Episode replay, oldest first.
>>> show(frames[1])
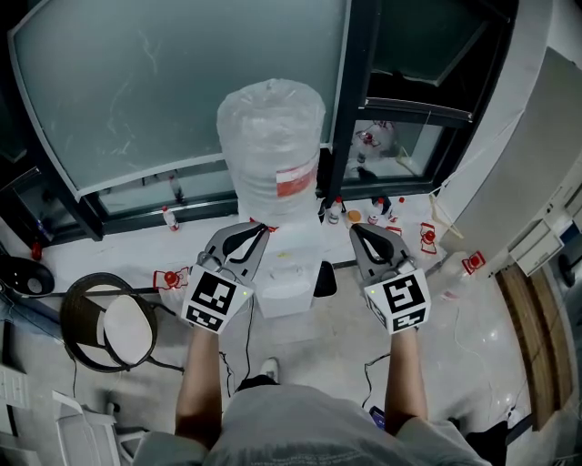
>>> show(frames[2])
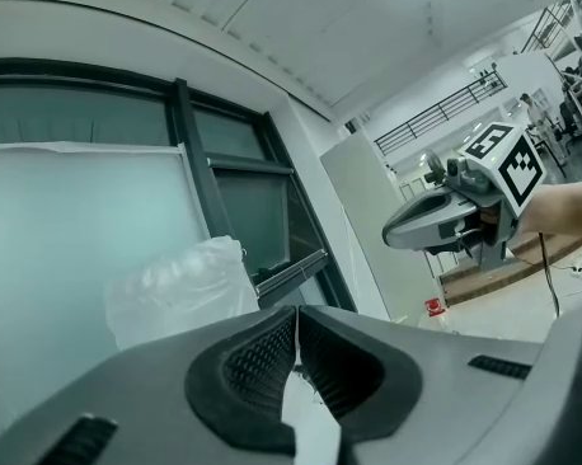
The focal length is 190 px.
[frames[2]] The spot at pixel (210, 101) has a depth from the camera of 124.4 centimetres.
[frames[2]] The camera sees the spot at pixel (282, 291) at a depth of 110.0 centimetres.
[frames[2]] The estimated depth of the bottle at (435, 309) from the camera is 105.3 centimetres.
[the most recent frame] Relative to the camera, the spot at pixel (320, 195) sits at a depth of 156.3 centimetres.
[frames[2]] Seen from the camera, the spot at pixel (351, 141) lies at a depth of 132.8 centimetres.
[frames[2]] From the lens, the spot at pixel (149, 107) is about 93.3 centimetres away.
